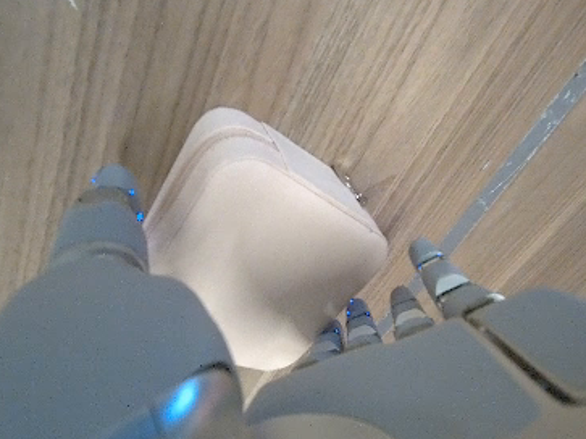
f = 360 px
The distance from the camera to the spot at pixel (301, 26) comes out to 6.0 inches.
The distance from the camera to the spot at pixel (512, 21) comes out to 7.1 inches.
The distance from the camera to the spot at pixel (63, 205) comes out to 6.4 inches.
The distance from the camera to the spot at pixel (47, 91) comes out to 5.5 inches.
The distance from the camera to the spot at pixel (549, 202) comes out to 10.5 inches.
